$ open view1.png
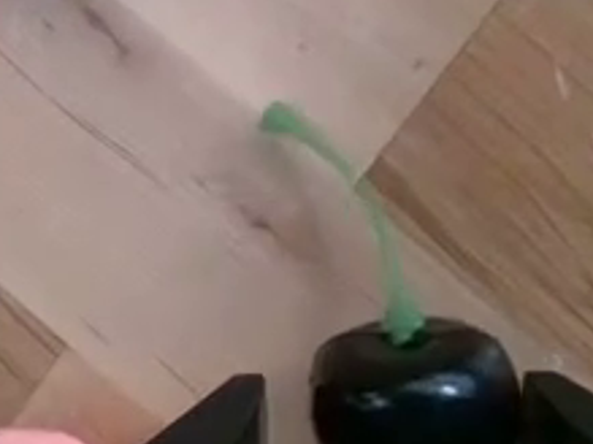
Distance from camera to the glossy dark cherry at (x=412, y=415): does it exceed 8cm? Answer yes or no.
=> yes
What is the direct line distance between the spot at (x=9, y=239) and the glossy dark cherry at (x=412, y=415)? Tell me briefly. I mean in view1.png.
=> Best guess: 6.5cm.
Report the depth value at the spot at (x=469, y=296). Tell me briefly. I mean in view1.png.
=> I'd say 11.4cm.
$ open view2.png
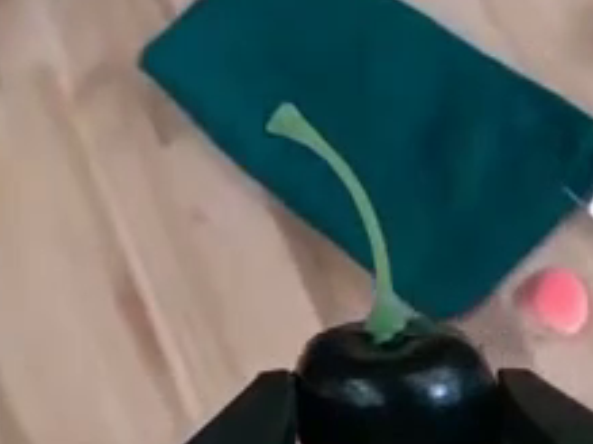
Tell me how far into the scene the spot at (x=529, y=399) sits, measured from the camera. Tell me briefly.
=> Roughly 9.4cm from the viewpoint.
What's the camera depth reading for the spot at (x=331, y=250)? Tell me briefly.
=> 46.9cm or so.
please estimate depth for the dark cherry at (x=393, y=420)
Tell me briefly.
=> It's 9.6cm away.
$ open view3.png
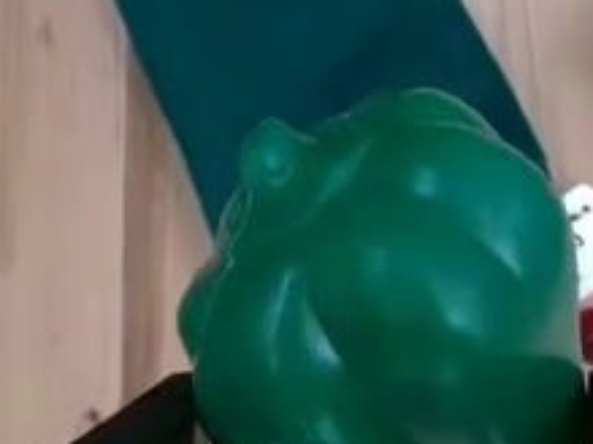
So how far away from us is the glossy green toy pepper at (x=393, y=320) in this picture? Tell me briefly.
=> It's 8.6cm away.
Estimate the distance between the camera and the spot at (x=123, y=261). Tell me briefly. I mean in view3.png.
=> Roughly 36.2cm from the viewpoint.
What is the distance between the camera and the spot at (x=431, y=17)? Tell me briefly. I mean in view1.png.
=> Around 11.2cm.
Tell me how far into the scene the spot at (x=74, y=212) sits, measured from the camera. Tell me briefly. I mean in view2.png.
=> Somewhere near 53.1cm.
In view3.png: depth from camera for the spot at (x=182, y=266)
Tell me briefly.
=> It's roughly 35.6cm from the lens.
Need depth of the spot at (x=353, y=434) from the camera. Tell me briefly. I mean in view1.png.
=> About 10.7cm.
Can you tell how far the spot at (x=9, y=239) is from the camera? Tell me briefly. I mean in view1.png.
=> That's 13.0cm.
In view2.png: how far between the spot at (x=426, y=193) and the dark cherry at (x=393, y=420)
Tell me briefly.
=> Looks like 35.7cm.
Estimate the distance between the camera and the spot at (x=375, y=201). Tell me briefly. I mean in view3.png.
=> Depth: 9.2cm.
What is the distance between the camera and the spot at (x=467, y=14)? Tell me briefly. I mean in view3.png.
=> That's 33.4cm.
